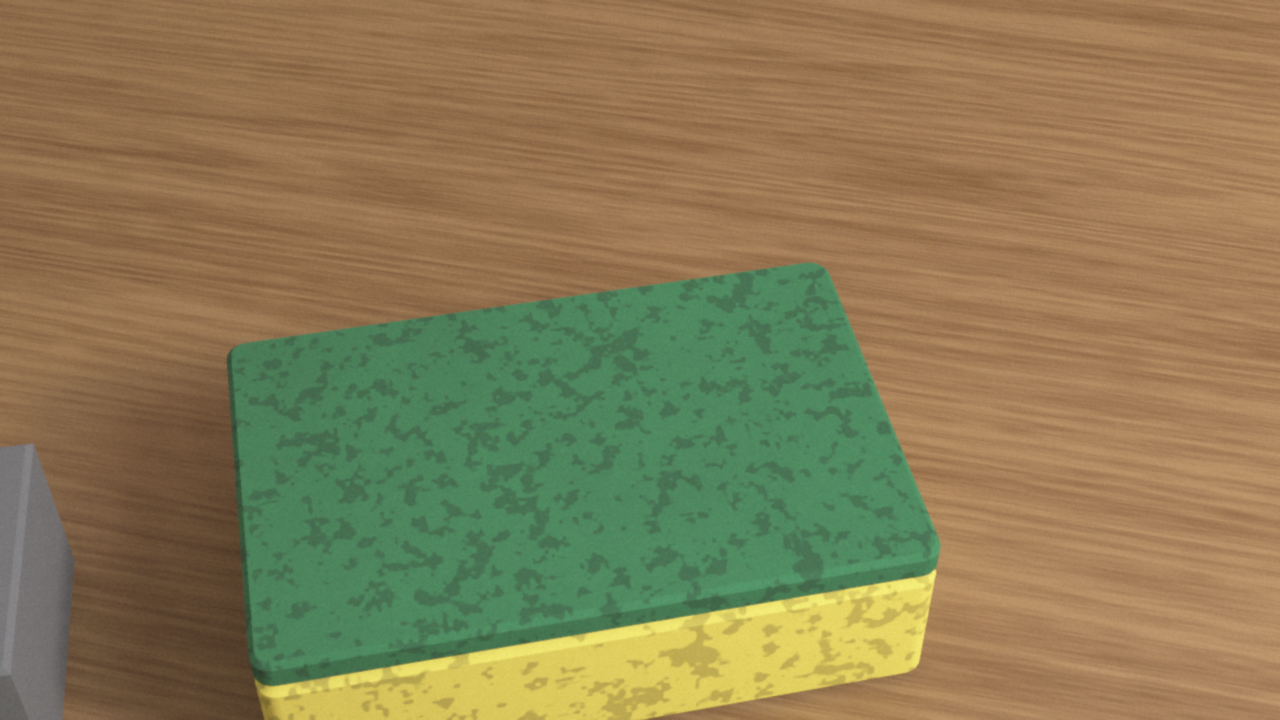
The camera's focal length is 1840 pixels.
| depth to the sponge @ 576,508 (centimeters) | 30.0 |
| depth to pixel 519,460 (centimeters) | 30.8 |
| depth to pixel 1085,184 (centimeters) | 41.0 |
